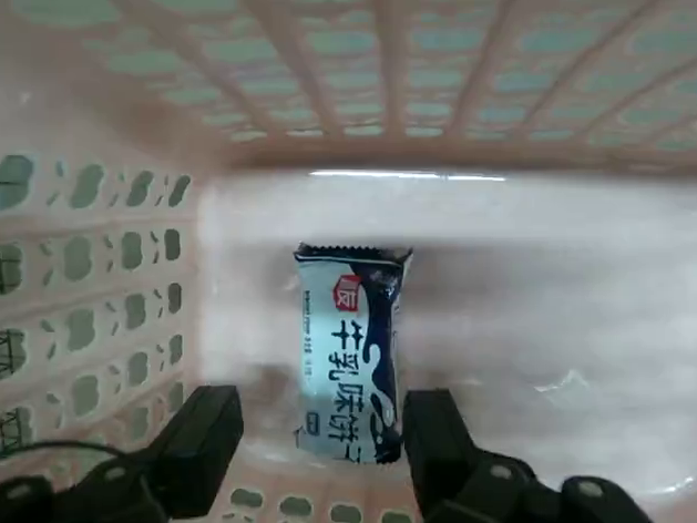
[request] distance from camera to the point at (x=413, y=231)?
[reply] ~18.4 centimeters
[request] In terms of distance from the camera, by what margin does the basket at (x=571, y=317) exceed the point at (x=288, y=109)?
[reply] ~5.0 centimeters
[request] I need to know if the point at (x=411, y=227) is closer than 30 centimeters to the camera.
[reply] yes
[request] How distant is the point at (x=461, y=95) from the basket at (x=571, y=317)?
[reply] ~11.4 centimeters
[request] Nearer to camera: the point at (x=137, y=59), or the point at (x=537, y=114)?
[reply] the point at (x=137, y=59)
